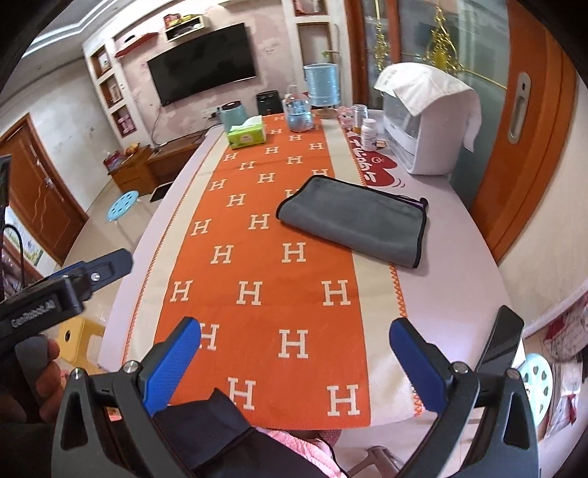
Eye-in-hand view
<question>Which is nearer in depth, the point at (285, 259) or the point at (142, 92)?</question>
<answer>the point at (285, 259)</answer>
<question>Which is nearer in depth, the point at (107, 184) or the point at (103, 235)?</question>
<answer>the point at (103, 235)</answer>
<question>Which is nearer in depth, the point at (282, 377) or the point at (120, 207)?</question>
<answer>the point at (282, 377)</answer>
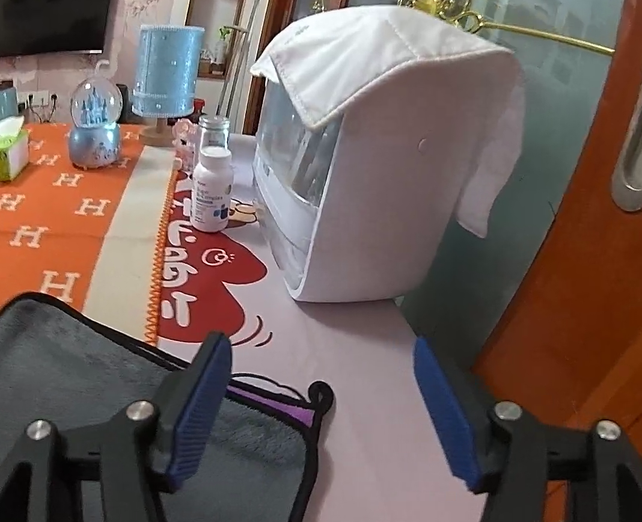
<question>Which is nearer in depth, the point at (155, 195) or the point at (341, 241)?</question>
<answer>the point at (341, 241)</answer>
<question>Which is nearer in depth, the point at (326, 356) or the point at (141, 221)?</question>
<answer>the point at (326, 356)</answer>
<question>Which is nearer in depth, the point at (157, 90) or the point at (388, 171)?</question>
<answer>the point at (388, 171)</answer>
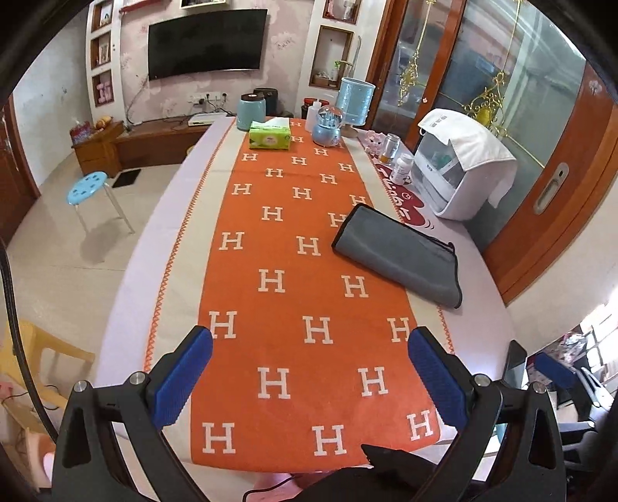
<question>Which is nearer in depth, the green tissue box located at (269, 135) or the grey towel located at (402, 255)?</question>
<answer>the grey towel</answer>
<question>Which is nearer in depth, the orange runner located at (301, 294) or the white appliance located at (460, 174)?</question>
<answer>the orange runner</answer>
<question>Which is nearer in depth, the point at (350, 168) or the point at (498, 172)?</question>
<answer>the point at (498, 172)</answer>
